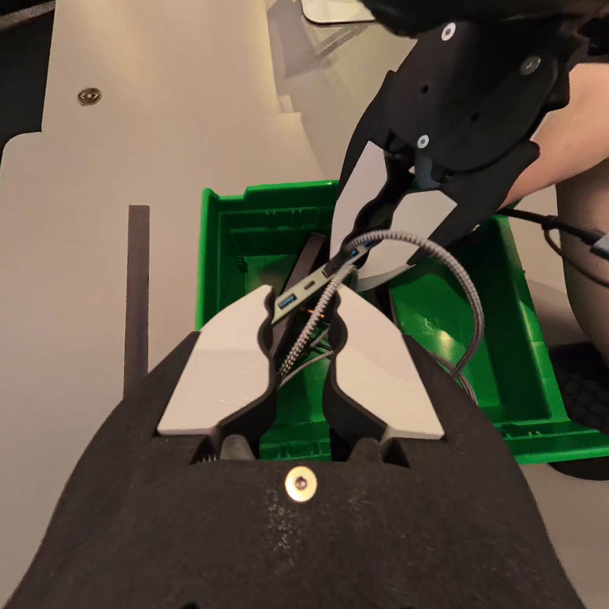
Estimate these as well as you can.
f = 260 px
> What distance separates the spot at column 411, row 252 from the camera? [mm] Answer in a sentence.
The z-distance from the camera to the spot at column 411, row 252 is 152 millimeters.
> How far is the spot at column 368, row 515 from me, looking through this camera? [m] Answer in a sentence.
From the viewpoint of this photo, the spot at column 368, row 515 is 0.045 meters away.
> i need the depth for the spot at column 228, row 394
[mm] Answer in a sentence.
From where the picture was taken, the spot at column 228, row 394 is about 71 millimeters away.
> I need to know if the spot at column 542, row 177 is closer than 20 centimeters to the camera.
Yes
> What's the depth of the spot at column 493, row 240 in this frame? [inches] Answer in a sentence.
The z-distance from the camera to the spot at column 493, row 240 is 10.4 inches.
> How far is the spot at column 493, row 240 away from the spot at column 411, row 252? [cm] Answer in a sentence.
A straight line from the spot at column 493, row 240 to the spot at column 411, row 252 would be 17.8 centimeters long.
